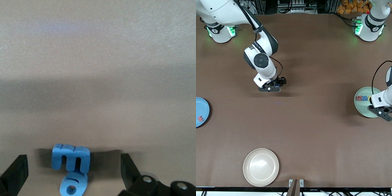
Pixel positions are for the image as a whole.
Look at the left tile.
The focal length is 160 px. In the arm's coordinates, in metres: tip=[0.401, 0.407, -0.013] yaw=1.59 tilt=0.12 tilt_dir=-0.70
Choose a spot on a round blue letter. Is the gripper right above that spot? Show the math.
Round blue letter: at (74, 184)
Where the gripper would land: (74, 156)
Gap right in the image ≈ 0.001 m
Gap up in the image ≈ -0.022 m
Image right, in the arm's axes = (cos(yaw), sin(yaw)) = (cos(1.59), sin(1.59)) = (-0.019, 1.000)
Image up, in the arm's axes = (-sin(yaw), cos(yaw)) = (-1.000, -0.019)
Move = gap right · image right + gap up · image up = 0.001 · (-0.019, 1.000) + (-0.022) · (-1.000, -0.019) = (0.022, 0.001) m
Goal = tip + move = (0.401, 0.407) + (0.022, 0.001) = (0.423, 0.408) m
Distance to move = √(0.022² + 0.001²) = 0.022 m
Lined up (within 0.02 m)? 0.022 ≥ 0.02, so no
